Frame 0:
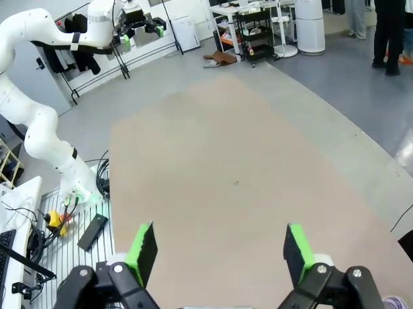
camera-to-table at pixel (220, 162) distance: 66.7cm
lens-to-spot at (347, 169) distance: 150.9cm
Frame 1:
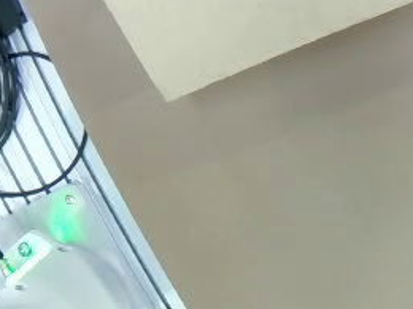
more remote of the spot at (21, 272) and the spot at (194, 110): The spot at (21, 272)
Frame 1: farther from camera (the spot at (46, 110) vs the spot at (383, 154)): The spot at (46, 110)
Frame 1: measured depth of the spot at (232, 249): 41.2cm
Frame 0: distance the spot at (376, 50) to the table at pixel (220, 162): 276.7cm
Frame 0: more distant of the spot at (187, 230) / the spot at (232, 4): The spot at (232, 4)
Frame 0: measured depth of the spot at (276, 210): 52.0cm
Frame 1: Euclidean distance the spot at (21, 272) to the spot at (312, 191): 32.7cm
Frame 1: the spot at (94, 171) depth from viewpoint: 58.7cm
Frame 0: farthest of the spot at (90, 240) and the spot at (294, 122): The spot at (294, 122)
